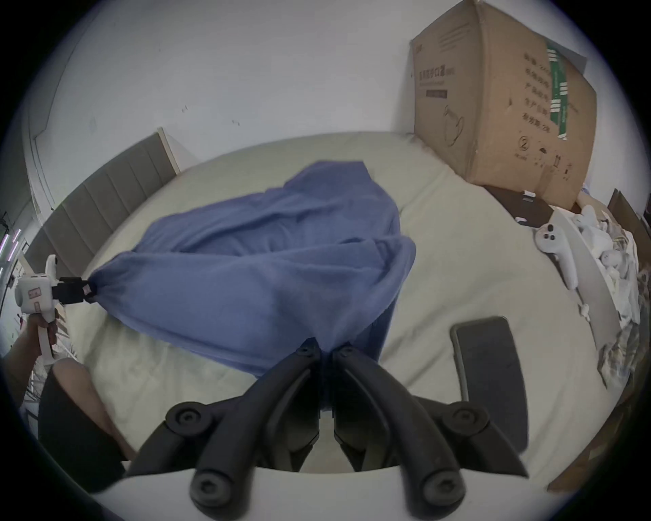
Which is more close to camera, the spot at pixel 238,183 or the spot at pixel 471,295?
(A) the spot at pixel 238,183 (B) the spot at pixel 471,295
Answer:
(B) the spot at pixel 471,295
If I'm looking through this camera, how far away is the spot at pixel 430,370?
(A) 13 centimetres (B) 8 centimetres
Answer:
(A) 13 centimetres
Which is farther out, the spot at pixel 414,301 or the spot at pixel 260,120?
(A) the spot at pixel 414,301 (B) the spot at pixel 260,120
Answer:
(B) the spot at pixel 260,120
What's the straight distance from the spot at pixel 471,295 over to the spot at pixel 356,128?
(A) 62 centimetres (B) 92 centimetres (C) 41 centimetres (D) 28 centimetres
Answer:
(B) 92 centimetres
From the viewpoint of this shot, is the spot at pixel 200,156 under 50 centimetres away?
(A) No (B) Yes
Answer:
(A) No
How far back from the lens is the spot at pixel 356,128?
(A) 79 centimetres (B) 166 centimetres (C) 734 centimetres (D) 349 centimetres
Answer:
(A) 79 centimetres
How far is the spot at pixel 200,156 to the spot at pixel 430,370?
(A) 78 centimetres (B) 144 centimetres
Answer:
(B) 144 centimetres
